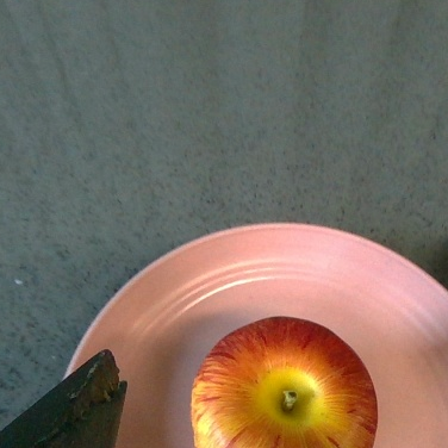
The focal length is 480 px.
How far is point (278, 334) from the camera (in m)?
0.177
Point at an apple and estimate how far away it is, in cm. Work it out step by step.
Location: (284, 405)
Opposite edges: (192, 419), (377, 419)
Size in pixels = 377 - 192 = 185 px
Physical size ≈ 6.4 cm
Distance from the camera = focal length · physical size / size in pixels = 480 · 6.4 / 185 = 16.6 cm
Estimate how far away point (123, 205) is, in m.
0.298
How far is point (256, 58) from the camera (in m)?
0.402
